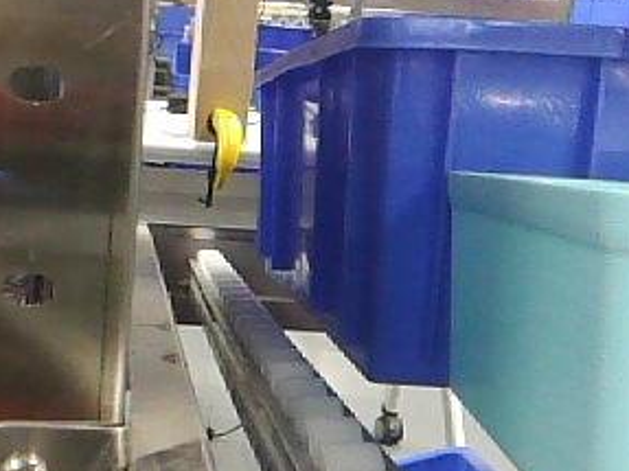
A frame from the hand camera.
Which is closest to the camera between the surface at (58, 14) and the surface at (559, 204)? Pretty sure it's the surface at (58, 14).
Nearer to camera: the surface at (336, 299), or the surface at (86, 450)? The surface at (86, 450), by the look of it.
